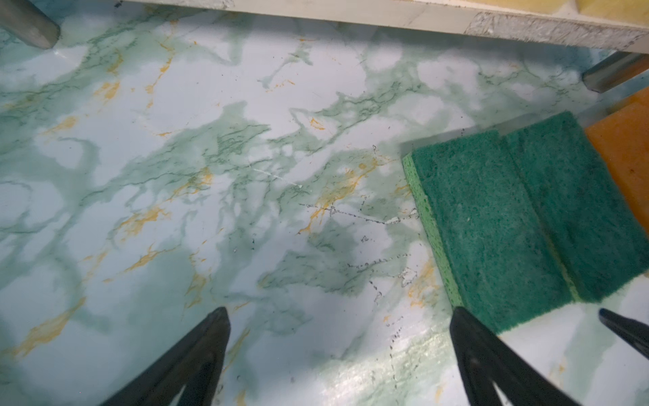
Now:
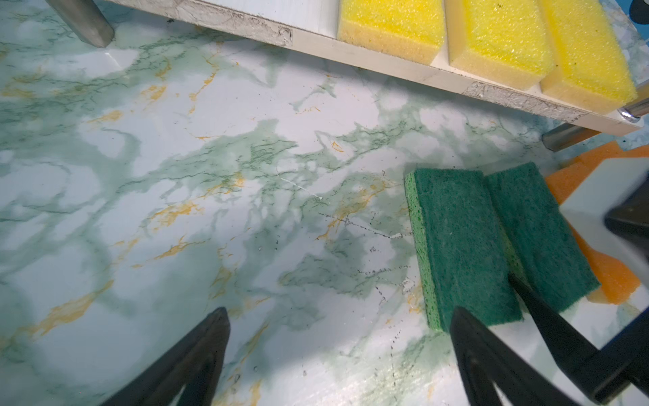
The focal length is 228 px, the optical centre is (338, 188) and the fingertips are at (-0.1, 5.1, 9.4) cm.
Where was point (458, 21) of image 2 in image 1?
out of view
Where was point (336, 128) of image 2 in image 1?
[315, 102]
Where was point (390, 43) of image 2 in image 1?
out of view
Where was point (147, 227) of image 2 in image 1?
[114, 238]
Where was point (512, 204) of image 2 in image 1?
[539, 168]
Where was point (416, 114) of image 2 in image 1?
[413, 70]
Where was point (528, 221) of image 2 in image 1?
[561, 188]
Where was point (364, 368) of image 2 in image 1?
[360, 371]
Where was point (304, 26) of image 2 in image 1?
out of view
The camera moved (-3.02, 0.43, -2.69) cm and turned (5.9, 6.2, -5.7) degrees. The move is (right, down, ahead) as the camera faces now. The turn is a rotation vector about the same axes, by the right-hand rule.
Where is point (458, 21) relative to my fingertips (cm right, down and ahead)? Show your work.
Match in image 1: out of view, so can't triangulate
Estimated depth: about 16.7 cm
Right of the camera: about 8.8 cm
Down from the camera: about -11.5 cm
From the fingertips = (right, down, depth) - fingertips = (8.8, -11.5, 16.7) - (-0.1, 5.1, 9.4) = (8.9, -16.6, 7.3) cm
Between the fingers? no
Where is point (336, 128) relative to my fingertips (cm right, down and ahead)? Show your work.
Match in image 1: (315, 102)
Lens distortion: small
With the camera's turn undone = (315, 102) rotated by (-5.9, -6.2, 5.7) degrees = (298, 124)
Parallax in x = 298 - 336 = -38 px
Pixels from centre = 298 - 338 = -40 px
Depth = (focal length * move right - pixels from centre * move ahead) / parallax = (228 * (-3.02) - (-40) * (-2.69)) / (-38) = (-688.56 - 107.6) / (-38) = -796.16 / (-38) = 21.0 cm
Right of the camera: about -0.2 cm
Down from the camera: about -5.2 cm
From the fingertips = (right, down, depth) - fingertips = (-0.2, -5.2, 21.0) - (-0.1, 5.1, 9.4) = (-0.1, -10.3, 11.6) cm
Between the fingers? no
